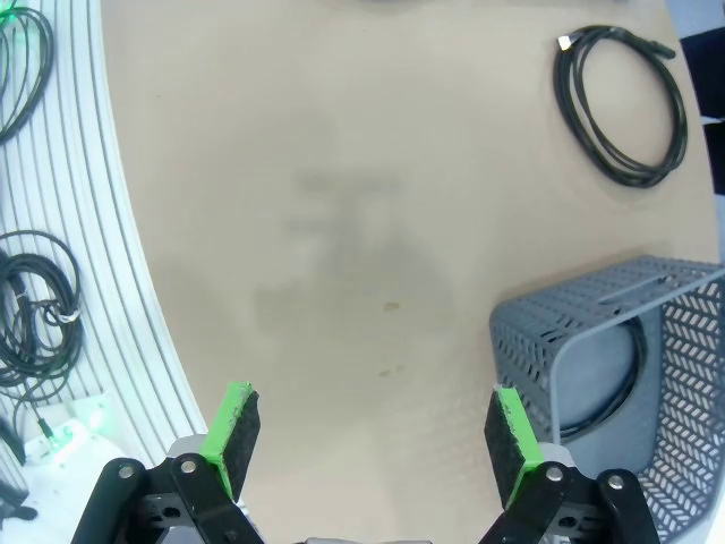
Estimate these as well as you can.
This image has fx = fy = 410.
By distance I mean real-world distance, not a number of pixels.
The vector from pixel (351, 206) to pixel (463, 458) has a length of 260 mm.
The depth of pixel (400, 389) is 351 mm.
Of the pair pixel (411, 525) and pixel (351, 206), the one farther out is pixel (411, 525).
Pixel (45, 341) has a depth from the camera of 447 mm.
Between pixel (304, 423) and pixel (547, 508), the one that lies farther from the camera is pixel (304, 423).
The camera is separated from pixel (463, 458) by 370 mm.
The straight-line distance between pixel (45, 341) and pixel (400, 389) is 481 mm.
